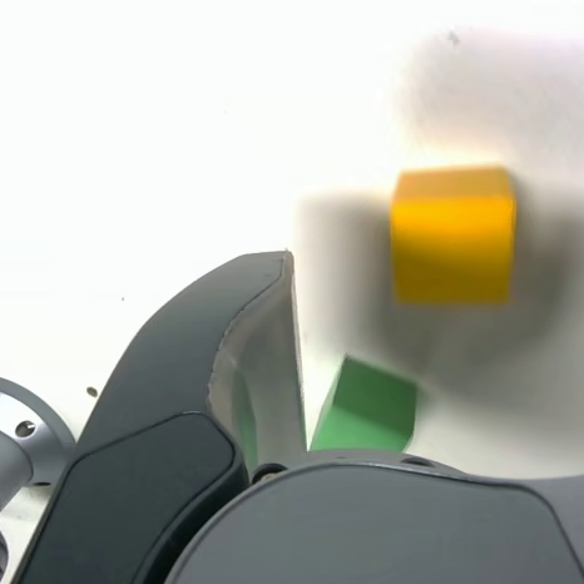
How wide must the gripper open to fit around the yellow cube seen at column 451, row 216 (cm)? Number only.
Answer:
4
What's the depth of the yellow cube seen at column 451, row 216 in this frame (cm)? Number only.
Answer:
17
